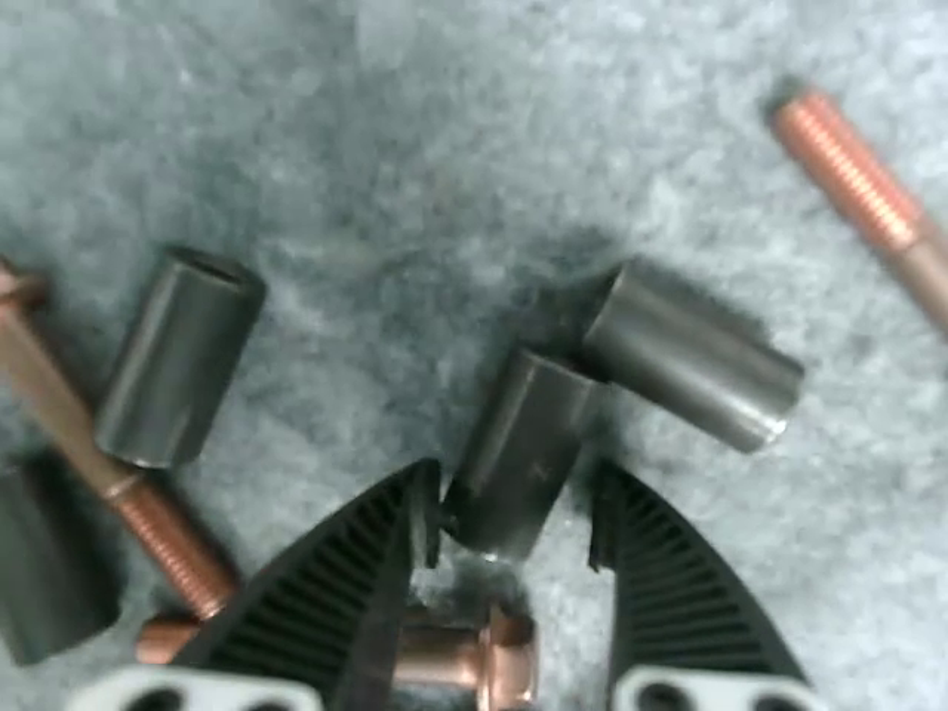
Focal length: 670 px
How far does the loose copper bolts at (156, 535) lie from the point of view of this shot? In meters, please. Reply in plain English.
In this image, the depth of the loose copper bolts at (156, 535) is roughly 0.118 m.
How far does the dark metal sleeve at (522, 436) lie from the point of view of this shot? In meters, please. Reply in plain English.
In this image, the depth of the dark metal sleeve at (522, 436) is roughly 0.105 m.
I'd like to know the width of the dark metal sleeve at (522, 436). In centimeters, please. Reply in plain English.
Measured across, the dark metal sleeve at (522, 436) comes to 1.6 cm.
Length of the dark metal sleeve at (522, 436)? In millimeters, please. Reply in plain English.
The length of the dark metal sleeve at (522, 436) is about 34 mm.
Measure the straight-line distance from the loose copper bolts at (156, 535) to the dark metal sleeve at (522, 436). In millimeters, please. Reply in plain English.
From the loose copper bolts at (156, 535) to the dark metal sleeve at (522, 436) it is 68 mm.
